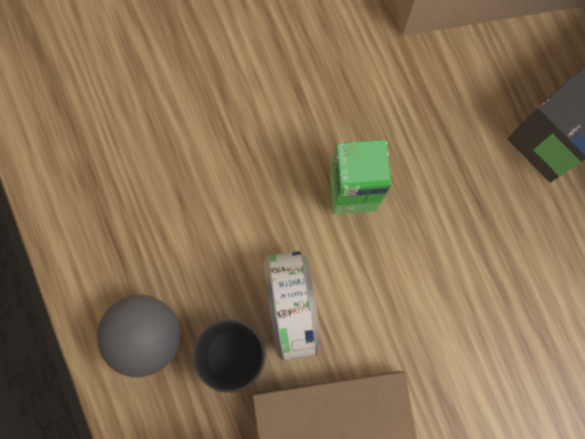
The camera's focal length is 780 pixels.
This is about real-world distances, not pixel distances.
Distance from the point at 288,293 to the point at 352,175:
101 millimeters
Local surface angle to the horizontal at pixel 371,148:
0°
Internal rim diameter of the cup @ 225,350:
52 millimeters
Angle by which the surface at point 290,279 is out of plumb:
66°
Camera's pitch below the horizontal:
80°
